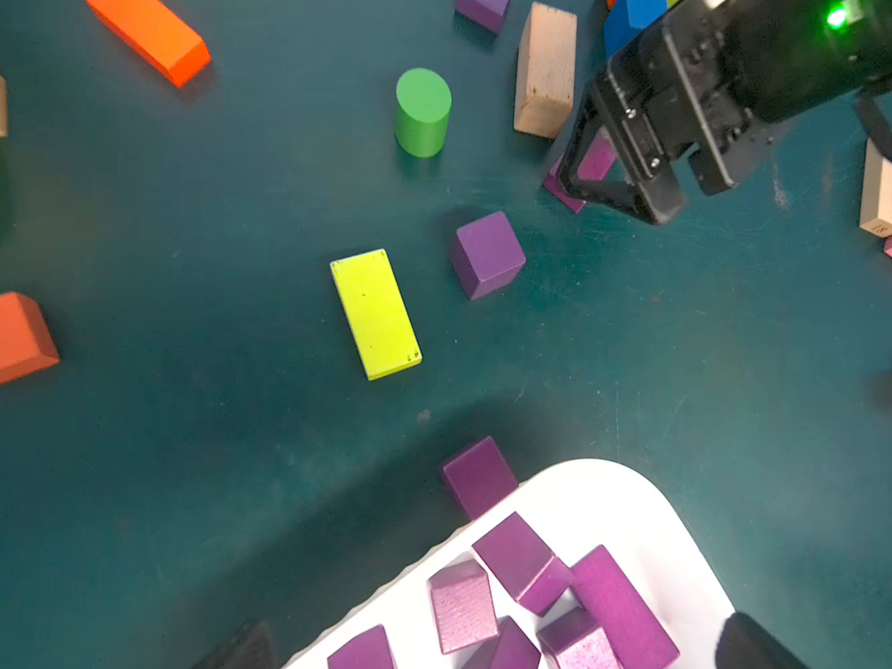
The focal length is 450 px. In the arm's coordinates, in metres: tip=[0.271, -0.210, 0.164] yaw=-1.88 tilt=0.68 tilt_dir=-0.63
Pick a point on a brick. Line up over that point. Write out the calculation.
Brick: pixel (530, 570)
Going straight down, the gripper lands at: (437, 545)
Offset right in the image ≈ 0.049 m
Offset up in the image ≈ -0.018 m
Image right, in the arm's axes = (cos(yaw), sin(yaw)) = (cos(-1.88), sin(-1.88)) = (-0.304, -0.953)
Image up, in the arm's axes = (-sin(yaw), cos(yaw)) = (0.953, -0.304)
Move = offset right × image right + offset up × image up = 0.049 × (-0.304, -0.953) + (-0.018) × (0.953, -0.304) = (-0.032, -0.041) m
Target = tip + move = (0.271, -0.210) + (-0.032, -0.041) = (0.239, -0.251) m
Distance to move = √((-0.032)² + (-0.041)²) = 0.052 m
Lined up before the move (within 0.02 m)? 0.052 ≥ 0.02, so no
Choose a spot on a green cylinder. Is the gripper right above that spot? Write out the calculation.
Green cylinder: pixel (424, 96)
Going straight down, the gripper lands at: (437, 545)
Offset right in the image ≈ -0.008 m
Offset up in the image ≈ 0.209 m
Image right, in the arm's axes = (cos(yaw), sin(yaw)) = (cos(-1.88), sin(-1.88)) = (-0.304, -0.953)
Image up, in the arm's axes = (-sin(yaw), cos(yaw)) = (0.953, -0.304)
Move = offset right × image right + offset up × image up = -0.008 × (-0.304, -0.953) + 0.209 × (0.953, -0.304) = (0.202, -0.056) m
Target = tip + move = (0.271, -0.210) + (0.202, -0.056) = (0.473, -0.266) m
Distance to move = √(0.202² + (-0.056)²) = 0.210 m
Lined up (within 0.02 m)? 0.210 ≥ 0.02, so no
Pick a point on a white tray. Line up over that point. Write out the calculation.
White tray: pixel (663, 565)
Going straight down, the gripper lands at: (437, 545)
Offset right in the image ≈ 0.121 m
Offset up in the image ≈ -0.019 m
Image right, in the arm's axes = (cos(yaw), sin(yaw)) = (cos(-1.88), sin(-1.88)) = (-0.304, -0.953)
Image up, in the arm's axes = (-sin(yaw), cos(yaw)) = (0.953, -0.304)
Move = offset right × image right + offset up × image up = 0.121 × (-0.304, -0.953) + (-0.019) × (0.953, -0.304) = (-0.055, -0.110) m
Target = tip + move = (0.271, -0.210) + (-0.055, -0.110) = (0.216, -0.320) m
Distance to move = √((-0.055)² + (-0.110)²) = 0.123 m
Lined up before the move (within 0.02 m)? 0.123 ≥ 0.02, so no
